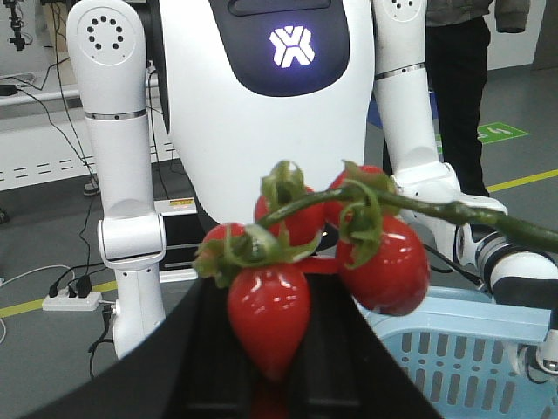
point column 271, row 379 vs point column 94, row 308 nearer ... Point column 271, row 379
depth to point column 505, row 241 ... 42.7 centimeters
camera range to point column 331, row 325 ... 9.1 centimeters
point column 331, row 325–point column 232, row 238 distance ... 2.8 centimeters
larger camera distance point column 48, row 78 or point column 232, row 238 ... Point column 48, row 78
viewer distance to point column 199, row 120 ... 56.5 centimeters
